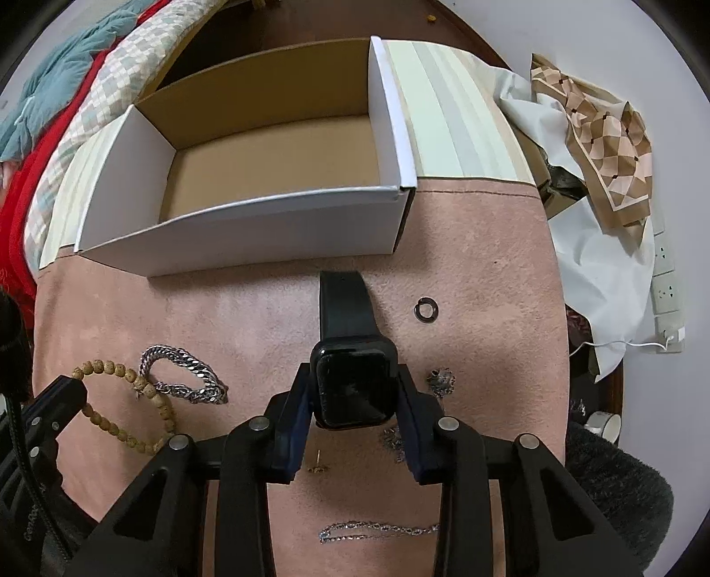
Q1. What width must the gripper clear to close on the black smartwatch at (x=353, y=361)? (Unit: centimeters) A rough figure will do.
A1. About 3 cm.

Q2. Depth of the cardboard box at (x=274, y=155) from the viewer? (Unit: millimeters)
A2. I'd say 168 mm.

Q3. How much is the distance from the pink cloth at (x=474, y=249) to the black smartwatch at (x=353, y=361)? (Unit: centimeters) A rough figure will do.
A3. It comes to 11 cm.

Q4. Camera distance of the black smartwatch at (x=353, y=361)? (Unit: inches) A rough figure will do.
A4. The depth is 4 in.

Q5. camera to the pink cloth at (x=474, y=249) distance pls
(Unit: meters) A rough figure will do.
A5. Roughly 0.15 m.

